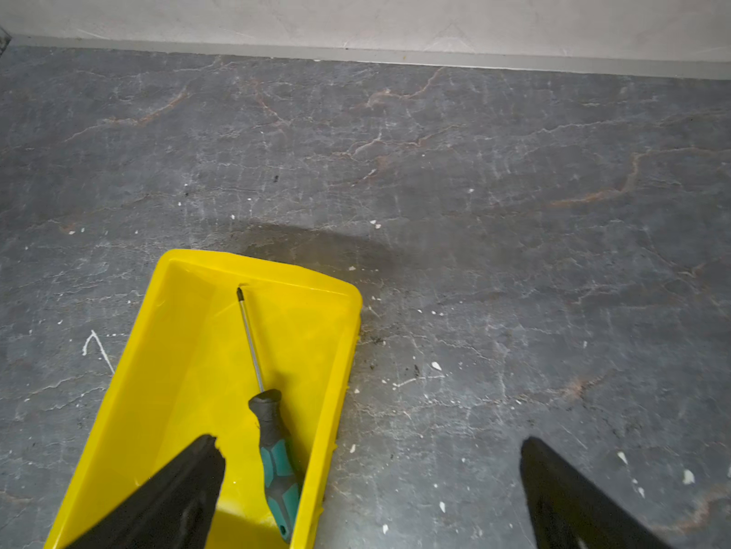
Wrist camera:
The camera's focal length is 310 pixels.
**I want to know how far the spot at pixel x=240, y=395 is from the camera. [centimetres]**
30.0 cm

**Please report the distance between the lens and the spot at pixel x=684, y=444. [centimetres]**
24.3 cm

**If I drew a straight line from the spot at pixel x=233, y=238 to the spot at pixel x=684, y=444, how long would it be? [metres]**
0.458 m

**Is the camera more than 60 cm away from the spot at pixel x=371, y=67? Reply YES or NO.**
NO

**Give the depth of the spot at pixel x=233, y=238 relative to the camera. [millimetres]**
351 mm

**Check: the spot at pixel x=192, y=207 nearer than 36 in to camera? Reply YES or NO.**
YES

